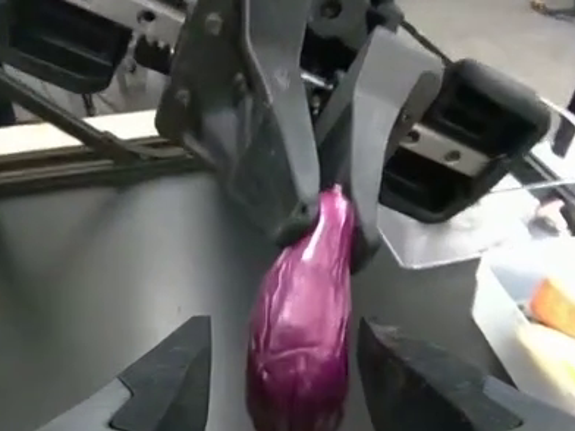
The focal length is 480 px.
[request] So how far away from us is the purple toy eggplant seen at (301,352) in this picture?
(A) 3 cm
(B) 16 cm
(C) 9 cm
(D) 5 cm
[reply] C
